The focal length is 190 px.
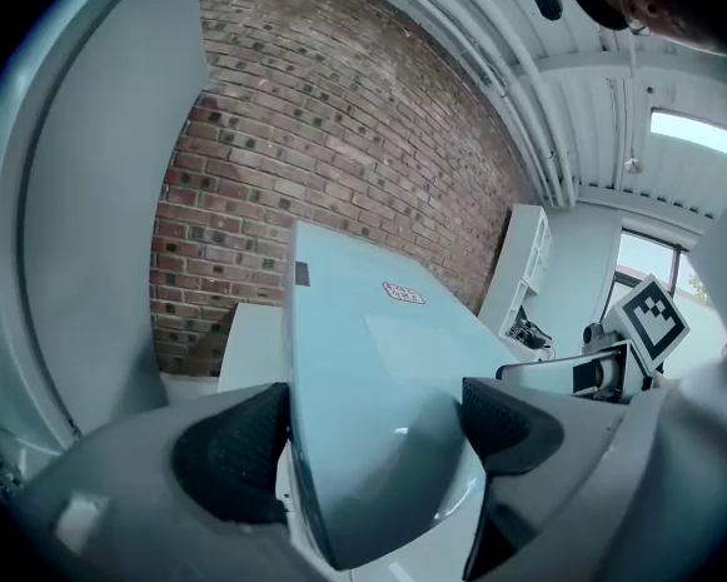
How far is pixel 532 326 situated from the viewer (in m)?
1.597

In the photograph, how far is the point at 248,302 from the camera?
26.58 inches

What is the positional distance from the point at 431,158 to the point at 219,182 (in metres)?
0.964

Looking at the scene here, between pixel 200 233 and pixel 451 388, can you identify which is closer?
pixel 451 388

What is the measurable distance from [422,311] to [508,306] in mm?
1621

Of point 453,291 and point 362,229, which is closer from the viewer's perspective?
point 362,229

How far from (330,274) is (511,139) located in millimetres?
2144

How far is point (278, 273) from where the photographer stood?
27.53 inches

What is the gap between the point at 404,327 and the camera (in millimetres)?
116

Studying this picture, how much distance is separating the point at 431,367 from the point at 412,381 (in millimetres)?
17

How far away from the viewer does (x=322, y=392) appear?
0.068 m

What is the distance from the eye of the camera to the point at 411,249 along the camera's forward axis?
0.977 m

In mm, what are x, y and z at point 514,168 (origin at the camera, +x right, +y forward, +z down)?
(1387, 1268, -1146)

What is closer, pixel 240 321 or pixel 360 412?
pixel 360 412

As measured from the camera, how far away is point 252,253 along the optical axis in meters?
0.630

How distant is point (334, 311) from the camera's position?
10.3cm

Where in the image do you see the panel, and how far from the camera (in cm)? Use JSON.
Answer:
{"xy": [372, 364], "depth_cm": 8.9}

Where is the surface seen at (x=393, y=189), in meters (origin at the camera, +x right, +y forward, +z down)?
(0.137, 0.811, -0.473)
